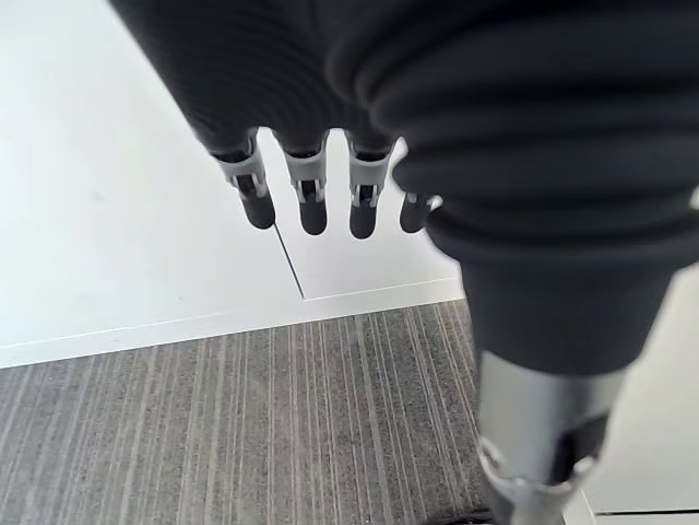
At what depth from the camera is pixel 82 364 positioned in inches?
31.91

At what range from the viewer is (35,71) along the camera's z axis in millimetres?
390

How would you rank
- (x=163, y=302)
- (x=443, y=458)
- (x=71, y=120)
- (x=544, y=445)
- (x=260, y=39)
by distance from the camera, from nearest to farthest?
(x=260, y=39) → (x=544, y=445) → (x=71, y=120) → (x=443, y=458) → (x=163, y=302)

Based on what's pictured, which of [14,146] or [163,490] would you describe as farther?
[163,490]

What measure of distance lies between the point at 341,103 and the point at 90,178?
58.8 cm

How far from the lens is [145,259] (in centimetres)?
63.3

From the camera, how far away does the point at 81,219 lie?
1.812 feet

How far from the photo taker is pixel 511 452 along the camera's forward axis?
0.285 feet

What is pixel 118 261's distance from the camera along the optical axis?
63.2cm

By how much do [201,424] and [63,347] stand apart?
439mm

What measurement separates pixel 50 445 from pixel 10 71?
2.429ft

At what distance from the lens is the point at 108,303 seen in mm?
717

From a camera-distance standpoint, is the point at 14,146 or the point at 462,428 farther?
the point at 462,428

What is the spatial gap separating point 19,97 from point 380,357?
71.4 cm

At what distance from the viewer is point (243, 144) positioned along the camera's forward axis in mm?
105

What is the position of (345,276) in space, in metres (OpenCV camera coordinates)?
(-0.030, 0.013, 0.714)

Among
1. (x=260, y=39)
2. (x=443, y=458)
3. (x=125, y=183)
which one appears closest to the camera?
(x=260, y=39)

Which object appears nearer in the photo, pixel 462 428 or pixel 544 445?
pixel 544 445

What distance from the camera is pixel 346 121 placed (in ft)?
0.28

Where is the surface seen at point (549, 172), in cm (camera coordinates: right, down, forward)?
(2.9, -1.5, 5.1)

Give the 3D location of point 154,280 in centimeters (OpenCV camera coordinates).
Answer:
(-42.0, 2.2, 67.7)
